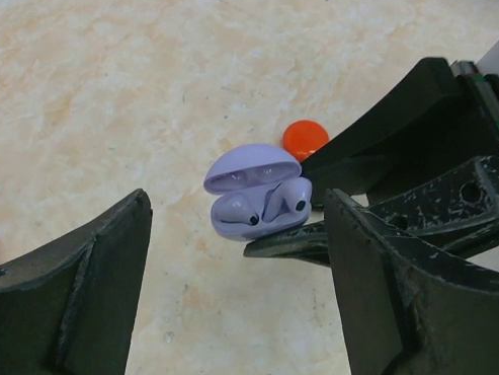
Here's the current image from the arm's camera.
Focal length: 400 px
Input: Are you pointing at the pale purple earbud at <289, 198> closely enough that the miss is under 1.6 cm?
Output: No
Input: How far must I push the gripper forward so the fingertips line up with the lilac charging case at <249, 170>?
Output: Around 3.0 cm to go.
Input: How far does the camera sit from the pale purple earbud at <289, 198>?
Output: It's roughly 18.1 cm from the lens.
